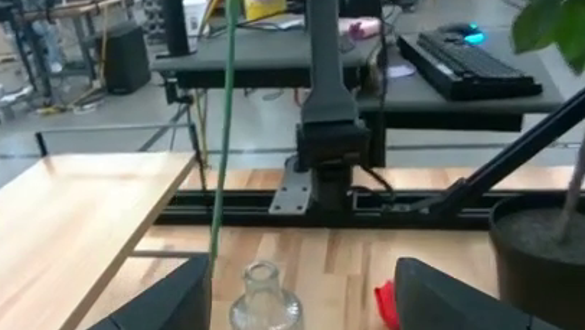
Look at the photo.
- Could you estimate how far the point at x=271, y=186 is from the camera, in centimetres? A rough figure will do.
- 73 cm.
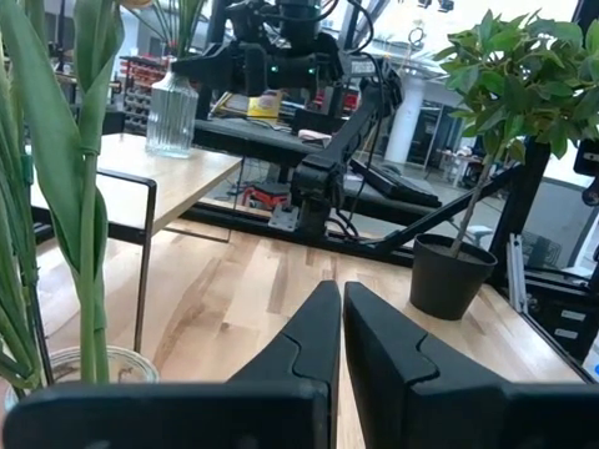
- Could you estimate how far the point at x=186, y=319 is from the camera, in centimetres? A rough figure will do.
- 47 cm.
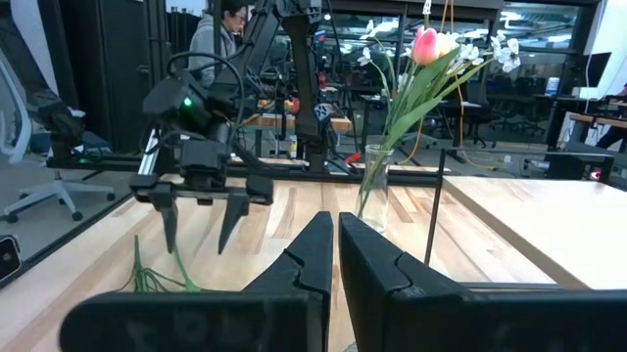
- Could you estimate how far the point at x=90, y=18 is from the camera, in centimetres? A rough figure will do.
- 306 cm.
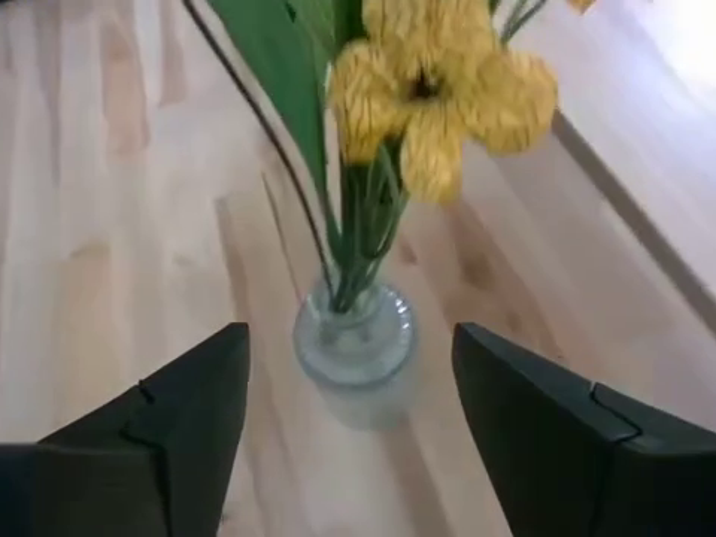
- Could you estimate how far the point at x=566, y=487 is from the camera, in centimetres? A rough figure will do.
- 7 cm.
